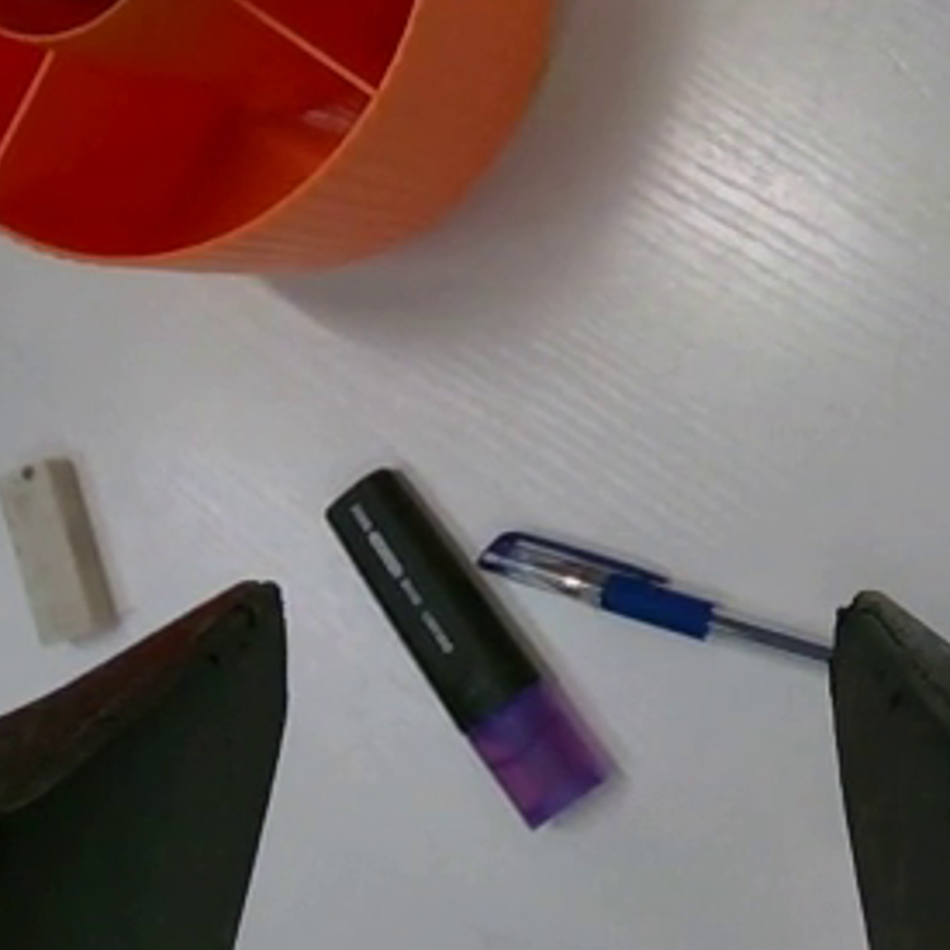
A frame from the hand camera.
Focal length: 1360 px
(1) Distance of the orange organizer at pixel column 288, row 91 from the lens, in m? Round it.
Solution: 0.33 m.
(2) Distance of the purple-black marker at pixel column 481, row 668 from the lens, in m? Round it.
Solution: 0.36 m.
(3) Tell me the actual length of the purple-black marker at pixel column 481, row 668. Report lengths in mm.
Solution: 102 mm.
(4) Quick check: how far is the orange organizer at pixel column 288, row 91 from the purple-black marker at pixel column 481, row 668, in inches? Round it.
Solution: 6 in.
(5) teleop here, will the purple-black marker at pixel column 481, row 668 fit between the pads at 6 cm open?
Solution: Yes.
